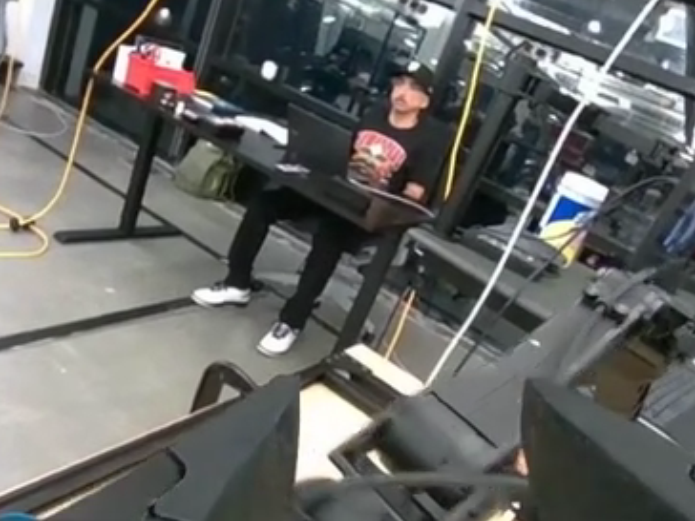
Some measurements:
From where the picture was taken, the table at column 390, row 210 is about 2325 mm away.
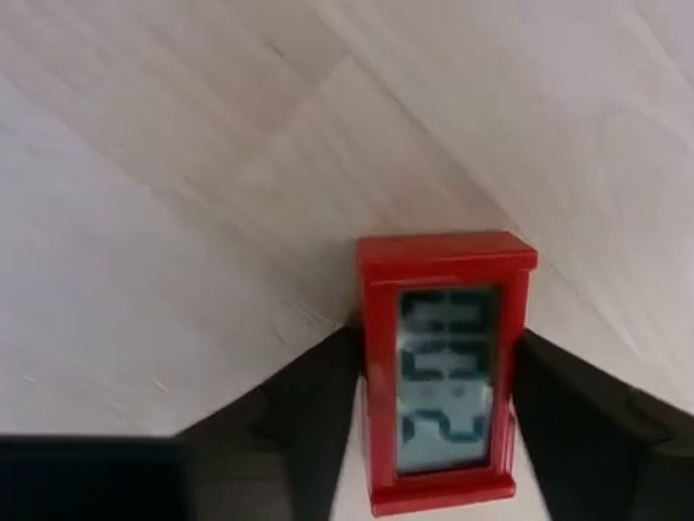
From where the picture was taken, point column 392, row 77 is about 88 mm away.
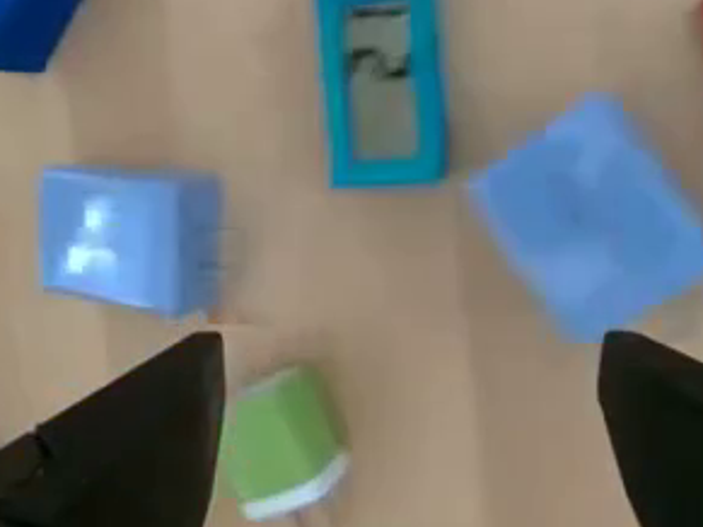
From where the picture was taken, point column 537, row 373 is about 245 mm away.
